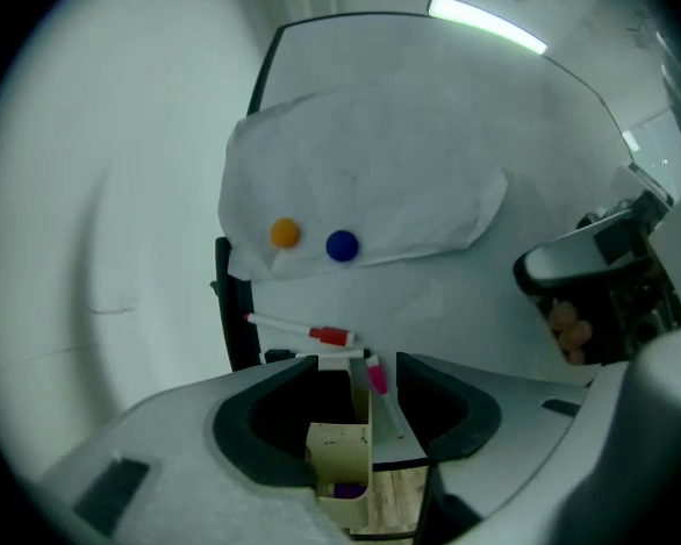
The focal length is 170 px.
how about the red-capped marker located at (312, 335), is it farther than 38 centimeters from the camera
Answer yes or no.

No

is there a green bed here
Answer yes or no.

No

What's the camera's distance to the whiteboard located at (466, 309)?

About 14.8 centimeters

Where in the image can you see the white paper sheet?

(360, 159)

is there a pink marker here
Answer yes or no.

Yes

